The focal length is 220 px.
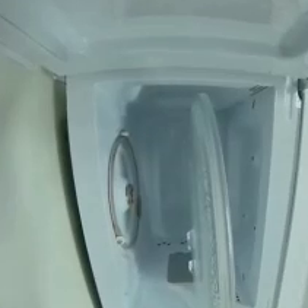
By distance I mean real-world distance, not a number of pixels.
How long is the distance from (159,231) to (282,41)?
0.39 m

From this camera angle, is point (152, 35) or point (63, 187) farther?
point (63, 187)

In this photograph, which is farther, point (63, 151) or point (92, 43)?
point (63, 151)

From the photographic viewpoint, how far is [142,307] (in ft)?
0.84

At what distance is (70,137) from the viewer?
223 mm

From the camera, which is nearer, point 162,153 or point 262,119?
point 262,119

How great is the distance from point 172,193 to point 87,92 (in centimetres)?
28.7

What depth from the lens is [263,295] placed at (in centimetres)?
21.0

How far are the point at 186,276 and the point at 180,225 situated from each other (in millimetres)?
134

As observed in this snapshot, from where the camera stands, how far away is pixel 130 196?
1.172 feet

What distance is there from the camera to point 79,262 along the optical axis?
25.5cm

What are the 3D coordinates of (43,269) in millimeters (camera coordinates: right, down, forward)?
(-111, 100, 190)

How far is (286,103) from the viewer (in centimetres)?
19.8

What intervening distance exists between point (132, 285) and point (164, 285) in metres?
0.05

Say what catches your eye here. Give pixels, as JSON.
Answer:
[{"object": "plate", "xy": [213, 240]}]

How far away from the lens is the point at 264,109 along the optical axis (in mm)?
224

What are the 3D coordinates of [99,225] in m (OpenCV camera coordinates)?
(-0.061, 0.075, 0.237)

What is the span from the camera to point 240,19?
0.14 metres
